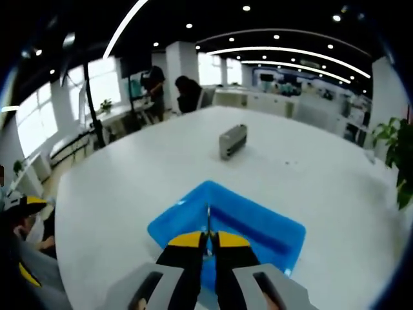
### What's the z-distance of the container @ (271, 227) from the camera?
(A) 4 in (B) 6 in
B

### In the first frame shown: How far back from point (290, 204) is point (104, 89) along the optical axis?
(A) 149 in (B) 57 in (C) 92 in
C

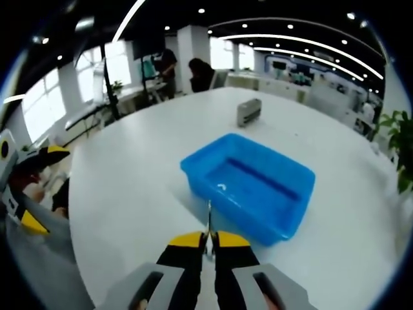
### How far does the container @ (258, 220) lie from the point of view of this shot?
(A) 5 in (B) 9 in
A

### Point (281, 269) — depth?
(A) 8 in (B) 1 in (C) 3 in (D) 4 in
D

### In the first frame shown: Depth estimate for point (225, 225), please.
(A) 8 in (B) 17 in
A

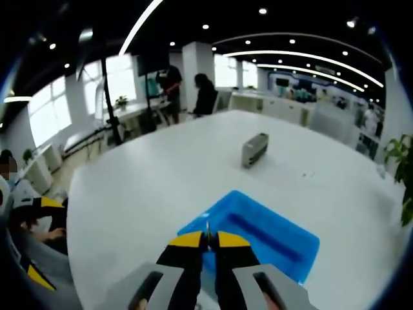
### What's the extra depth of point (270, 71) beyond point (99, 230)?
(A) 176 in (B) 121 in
A

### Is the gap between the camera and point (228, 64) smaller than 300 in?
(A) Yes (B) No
A

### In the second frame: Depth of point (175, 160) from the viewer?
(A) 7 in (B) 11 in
B

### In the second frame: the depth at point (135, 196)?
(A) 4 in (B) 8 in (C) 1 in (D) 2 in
B

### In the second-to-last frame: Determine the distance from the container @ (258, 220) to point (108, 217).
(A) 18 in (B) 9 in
B

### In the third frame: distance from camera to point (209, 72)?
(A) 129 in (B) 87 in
A

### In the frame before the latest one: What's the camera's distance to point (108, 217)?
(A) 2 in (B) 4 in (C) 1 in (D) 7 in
D

